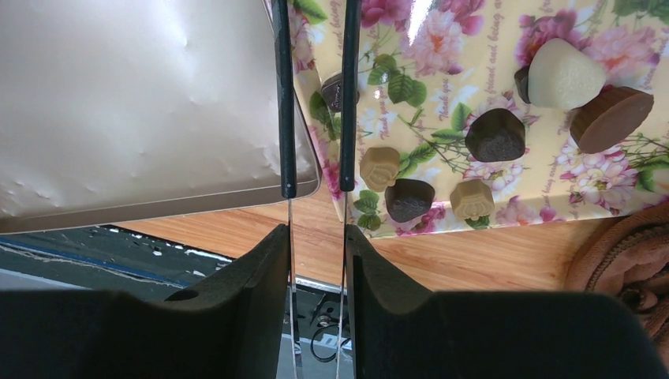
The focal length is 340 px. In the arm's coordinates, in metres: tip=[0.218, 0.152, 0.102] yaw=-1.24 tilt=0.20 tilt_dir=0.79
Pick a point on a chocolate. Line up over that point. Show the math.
Chocolate: at (495, 136)
Spot straight below the gripper: (333, 138)
Error right in the picture ≈ 0.090 m
Error up in the picture ≈ 0.015 m
Picture right, in the arm's axes = (cos(yaw), sin(yaw)) = (cos(-1.24), sin(-1.24)) = (0.325, -0.946)
Picture up, in the arm's axes = (-sin(yaw), cos(yaw)) = (0.946, 0.325)
Move = error right · picture right + error up · picture up = 0.090 · (0.325, -0.946) + 0.015 · (0.946, 0.325) = (0.043, -0.080) m
New position = tip + move = (0.218, 0.152) + (0.043, -0.080) = (0.261, 0.072) m
Distance to move = √(0.043² + (-0.080)²) = 0.091 m
Lined up to begin with (within 0.02 m)? 0.091 ≥ 0.02, so no
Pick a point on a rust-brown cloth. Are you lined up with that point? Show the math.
Rust-brown cloth: at (618, 268)
Spot straight below the gripper: (333, 138)
Error right in the picture ≈ 0.203 m
Error up in the picture ≈ -0.084 m
Picture right, in the arm's axes = (cos(yaw), sin(yaw)) = (cos(-1.24), sin(-1.24)) = (0.325, -0.946)
Picture up, in the arm's axes = (-sin(yaw), cos(yaw)) = (0.946, 0.325)
Move = error right · picture right + error up · picture up = 0.203 · (0.325, -0.946) + (-0.084) · (0.946, 0.325) = (-0.013, -0.219) m
New position = tip + move = (0.218, 0.152) + (-0.013, -0.219) = (0.205, -0.067) m
Distance to move = √((-0.013)² + (-0.219)²) = 0.219 m
Lined up (within 0.02 m)? 0.219 ≥ 0.02, so no
